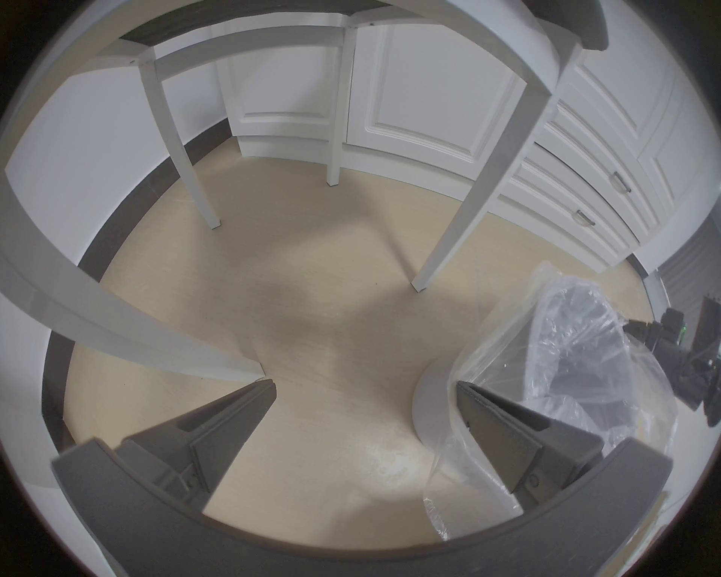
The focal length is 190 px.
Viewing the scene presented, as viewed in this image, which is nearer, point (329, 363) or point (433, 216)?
point (329, 363)

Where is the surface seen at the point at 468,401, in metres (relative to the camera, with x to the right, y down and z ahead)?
(0.050, 0.053, 0.075)

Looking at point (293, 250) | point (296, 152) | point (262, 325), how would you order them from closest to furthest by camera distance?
point (262, 325)
point (293, 250)
point (296, 152)

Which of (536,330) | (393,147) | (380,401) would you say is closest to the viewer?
(536,330)

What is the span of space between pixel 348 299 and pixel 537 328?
29.0 centimetres

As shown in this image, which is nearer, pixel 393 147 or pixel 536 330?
pixel 536 330

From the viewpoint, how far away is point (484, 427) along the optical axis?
6.1 centimetres

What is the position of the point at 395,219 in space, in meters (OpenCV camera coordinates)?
(0.087, -0.173, 0.464)

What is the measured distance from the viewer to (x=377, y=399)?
278mm

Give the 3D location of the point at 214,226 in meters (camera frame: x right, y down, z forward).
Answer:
(-0.351, -0.149, 0.389)

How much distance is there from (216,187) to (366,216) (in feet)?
1.535

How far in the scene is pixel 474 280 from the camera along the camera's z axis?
0.408 meters

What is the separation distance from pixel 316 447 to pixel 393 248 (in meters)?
0.396

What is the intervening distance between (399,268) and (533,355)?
1.059 feet

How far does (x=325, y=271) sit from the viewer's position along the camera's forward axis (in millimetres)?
373

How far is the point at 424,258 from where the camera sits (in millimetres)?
417

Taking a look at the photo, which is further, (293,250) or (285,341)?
(293,250)

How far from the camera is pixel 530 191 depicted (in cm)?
41.8

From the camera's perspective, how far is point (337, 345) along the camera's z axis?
31.1 cm

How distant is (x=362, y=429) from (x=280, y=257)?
0.342 metres

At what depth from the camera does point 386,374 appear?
297 mm

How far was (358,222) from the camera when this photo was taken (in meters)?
0.444

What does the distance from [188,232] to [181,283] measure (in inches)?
5.95
